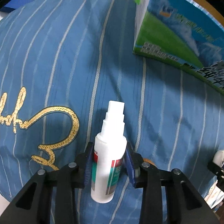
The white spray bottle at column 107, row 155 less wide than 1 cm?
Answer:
No
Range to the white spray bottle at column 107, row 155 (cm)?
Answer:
Its depth is about 8.6 cm.
